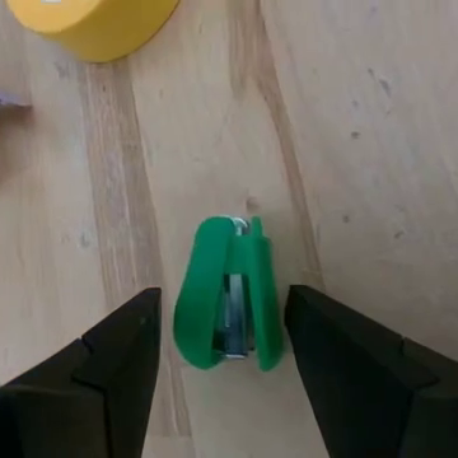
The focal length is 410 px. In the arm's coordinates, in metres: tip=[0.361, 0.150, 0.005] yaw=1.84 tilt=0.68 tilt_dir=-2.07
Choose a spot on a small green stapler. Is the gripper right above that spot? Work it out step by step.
Small green stapler: pixel (229, 295)
Going straight down, the gripper lands at: (224, 301)
Error right in the picture ~ 0.005 m
Error up in the picture ~ 0.003 m
Picture right, in the arm's axes = (cos(yaw), sin(yaw)) = (cos(1.84), sin(1.84)) = (-0.266, 0.964)
Picture up, in the arm's axes = (-sin(yaw), cos(yaw)) = (-0.964, -0.266)
Move = error right * picture right + error up * picture up = 0.005 * (-0.266, 0.964) + 0.003 * (-0.964, -0.266) = (-0.004, 0.004) m
New position = tip + move = (0.361, 0.150) + (-0.004, 0.004) = (0.357, 0.154) m
Length of the move = sqrt((-0.004)**2 + 0.004**2) = 0.006 m
Lined up (within 0.02 m)? 0.006 < 0.02, so yes
